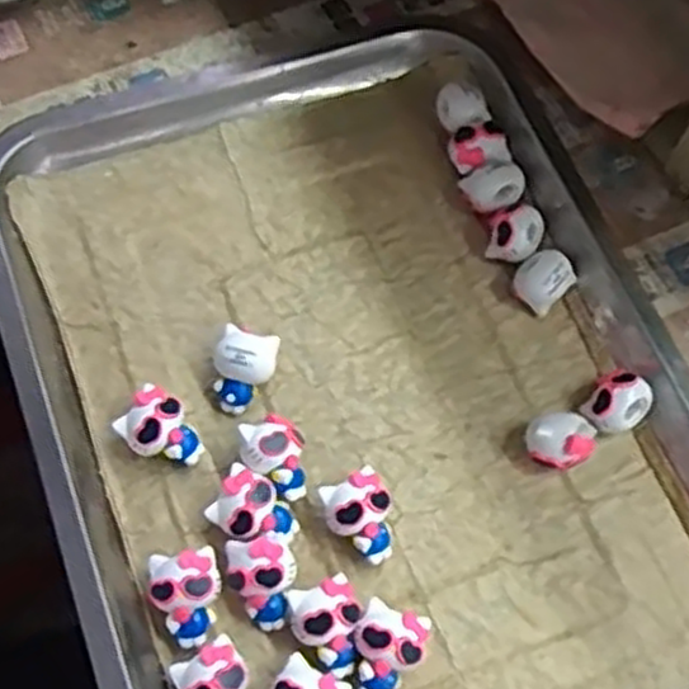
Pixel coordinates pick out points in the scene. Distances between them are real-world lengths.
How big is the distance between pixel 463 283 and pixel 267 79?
0.135 metres

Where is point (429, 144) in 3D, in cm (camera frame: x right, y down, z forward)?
(4.0, -9.4, 44.4)

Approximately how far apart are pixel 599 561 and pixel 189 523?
16.4cm

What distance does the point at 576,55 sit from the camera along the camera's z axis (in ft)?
1.534

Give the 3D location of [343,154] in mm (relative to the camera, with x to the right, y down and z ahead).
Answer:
(-1, -90, 441)

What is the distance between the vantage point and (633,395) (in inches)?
14.97

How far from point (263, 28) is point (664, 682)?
1.149 ft

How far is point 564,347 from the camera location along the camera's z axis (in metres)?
0.409

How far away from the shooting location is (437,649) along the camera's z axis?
0.352 m

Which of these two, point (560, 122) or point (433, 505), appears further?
point (560, 122)

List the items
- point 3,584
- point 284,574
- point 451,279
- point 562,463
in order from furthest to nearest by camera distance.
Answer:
1. point 3,584
2. point 451,279
3. point 562,463
4. point 284,574

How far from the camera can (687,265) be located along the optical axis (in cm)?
43.5

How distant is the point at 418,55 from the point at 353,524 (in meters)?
0.236

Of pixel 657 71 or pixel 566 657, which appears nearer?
pixel 566 657

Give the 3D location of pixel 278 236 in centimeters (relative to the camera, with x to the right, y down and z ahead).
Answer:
(-3.0, -4.9, 42.1)

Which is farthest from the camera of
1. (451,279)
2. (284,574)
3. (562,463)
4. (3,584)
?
(3,584)

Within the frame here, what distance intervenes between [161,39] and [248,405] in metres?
0.204

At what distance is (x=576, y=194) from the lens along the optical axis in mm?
439

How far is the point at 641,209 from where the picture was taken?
446 mm

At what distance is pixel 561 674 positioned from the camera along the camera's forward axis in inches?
13.91

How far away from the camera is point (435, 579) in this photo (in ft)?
1.196

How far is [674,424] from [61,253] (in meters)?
0.271

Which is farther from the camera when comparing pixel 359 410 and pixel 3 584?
pixel 3 584
